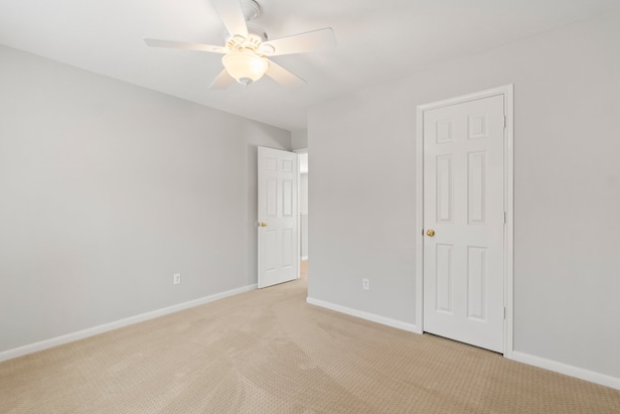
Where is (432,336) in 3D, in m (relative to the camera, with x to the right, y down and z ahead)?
(1.11, 1.18, 2.65)

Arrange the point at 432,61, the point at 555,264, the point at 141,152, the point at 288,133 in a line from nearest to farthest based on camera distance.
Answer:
the point at 555,264 → the point at 432,61 → the point at 141,152 → the point at 288,133

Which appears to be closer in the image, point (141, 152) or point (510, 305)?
point (510, 305)

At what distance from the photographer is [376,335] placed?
2686 millimetres

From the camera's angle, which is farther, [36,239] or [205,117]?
[205,117]

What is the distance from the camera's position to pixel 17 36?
2.17 m

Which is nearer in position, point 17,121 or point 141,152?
point 17,121

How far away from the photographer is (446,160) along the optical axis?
2593 millimetres

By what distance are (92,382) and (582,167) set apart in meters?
3.66

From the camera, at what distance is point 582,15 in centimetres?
196

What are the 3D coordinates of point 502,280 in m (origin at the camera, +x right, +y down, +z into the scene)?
(1.52, 0.58, 2.31)

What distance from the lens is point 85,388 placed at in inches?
75.4

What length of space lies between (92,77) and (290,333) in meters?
3.03

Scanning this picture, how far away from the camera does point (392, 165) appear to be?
2926mm

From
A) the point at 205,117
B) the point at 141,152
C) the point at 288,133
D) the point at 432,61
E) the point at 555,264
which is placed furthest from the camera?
the point at 288,133

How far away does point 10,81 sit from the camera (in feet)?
7.56

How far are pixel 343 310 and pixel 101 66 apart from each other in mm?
3377

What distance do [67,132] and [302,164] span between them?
5.28m

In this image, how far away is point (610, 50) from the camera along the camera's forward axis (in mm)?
1922

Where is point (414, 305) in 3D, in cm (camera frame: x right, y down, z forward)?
(99, 94, 277)

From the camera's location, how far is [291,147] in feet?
15.9

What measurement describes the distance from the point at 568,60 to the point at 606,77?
0.25 metres

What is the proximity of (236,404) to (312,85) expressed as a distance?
2795mm
